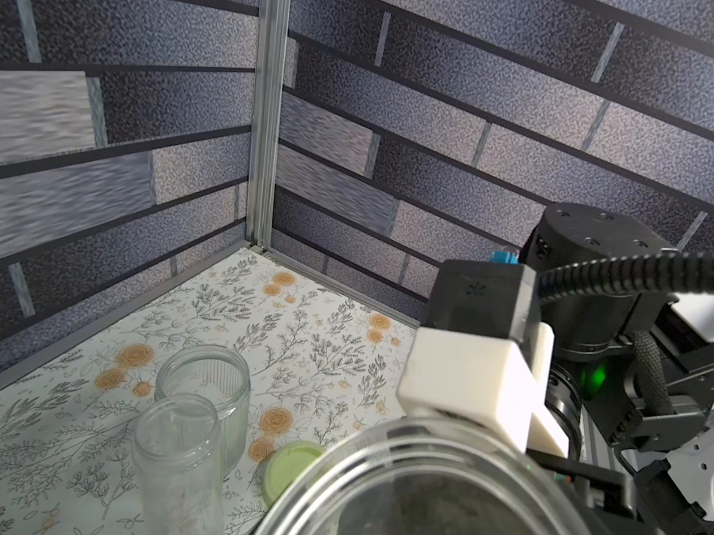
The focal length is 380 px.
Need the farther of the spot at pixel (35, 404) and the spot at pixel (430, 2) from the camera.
The spot at pixel (430, 2).
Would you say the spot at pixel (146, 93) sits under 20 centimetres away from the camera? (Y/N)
N.
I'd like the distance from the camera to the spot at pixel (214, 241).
About 79.9 centimetres.
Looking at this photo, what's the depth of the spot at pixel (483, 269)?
About 10.6 centimetres.
